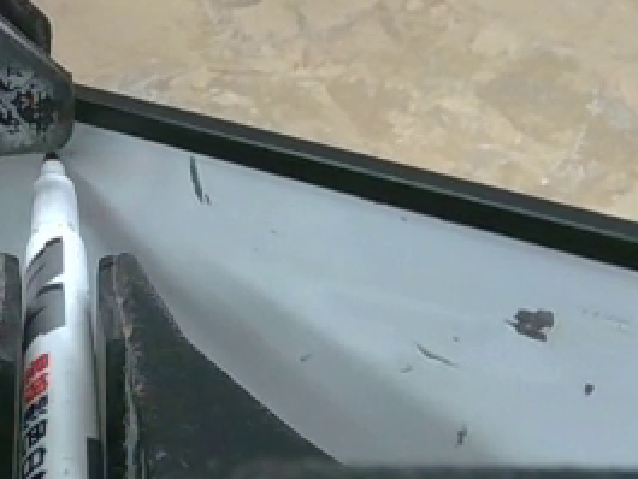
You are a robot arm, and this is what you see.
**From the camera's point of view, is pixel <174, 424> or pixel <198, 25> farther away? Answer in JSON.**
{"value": "pixel <198, 25>"}

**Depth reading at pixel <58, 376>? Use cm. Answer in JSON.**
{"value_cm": 11.5}

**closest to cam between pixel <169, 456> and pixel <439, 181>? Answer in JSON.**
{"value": "pixel <169, 456>"}

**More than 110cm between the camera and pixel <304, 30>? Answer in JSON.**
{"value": false}

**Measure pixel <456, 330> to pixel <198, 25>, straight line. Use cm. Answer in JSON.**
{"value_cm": 34.0}

